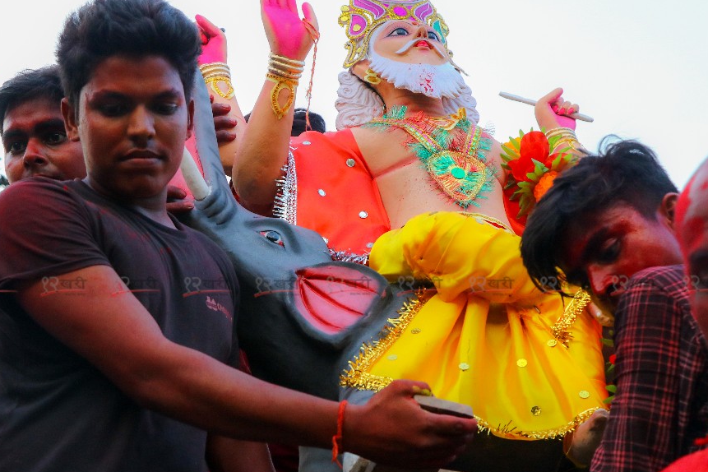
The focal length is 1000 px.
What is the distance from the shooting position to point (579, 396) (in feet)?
7.46

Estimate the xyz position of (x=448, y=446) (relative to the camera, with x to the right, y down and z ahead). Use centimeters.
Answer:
(14, 32, 149)

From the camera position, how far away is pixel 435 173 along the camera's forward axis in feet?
11.0

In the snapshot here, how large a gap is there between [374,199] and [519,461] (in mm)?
1336

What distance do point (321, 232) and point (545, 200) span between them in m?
1.16

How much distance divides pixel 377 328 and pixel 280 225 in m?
0.40

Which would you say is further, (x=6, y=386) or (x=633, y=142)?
(x=633, y=142)

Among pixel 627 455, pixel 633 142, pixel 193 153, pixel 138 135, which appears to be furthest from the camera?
pixel 193 153

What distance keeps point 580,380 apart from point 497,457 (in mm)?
287

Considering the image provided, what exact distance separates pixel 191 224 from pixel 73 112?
2.16 ft

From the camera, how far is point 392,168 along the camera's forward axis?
3.44m

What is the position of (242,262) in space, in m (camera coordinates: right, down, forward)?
(-0.28, 0.07, 2.50)

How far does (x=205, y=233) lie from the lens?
2.52 m

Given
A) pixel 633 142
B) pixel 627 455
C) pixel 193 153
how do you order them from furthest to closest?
pixel 193 153 > pixel 633 142 > pixel 627 455

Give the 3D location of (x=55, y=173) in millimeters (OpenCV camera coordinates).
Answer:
(-687, -145, 2338)

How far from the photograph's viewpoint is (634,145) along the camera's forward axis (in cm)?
221

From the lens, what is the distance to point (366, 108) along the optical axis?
152 inches

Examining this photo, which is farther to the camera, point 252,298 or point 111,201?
point 252,298

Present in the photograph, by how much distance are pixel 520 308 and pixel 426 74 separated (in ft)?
4.65

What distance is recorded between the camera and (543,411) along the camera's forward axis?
7.33ft

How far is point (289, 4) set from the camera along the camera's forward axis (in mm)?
3262

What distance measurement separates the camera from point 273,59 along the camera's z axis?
10.4ft

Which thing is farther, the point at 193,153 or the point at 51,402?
the point at 193,153
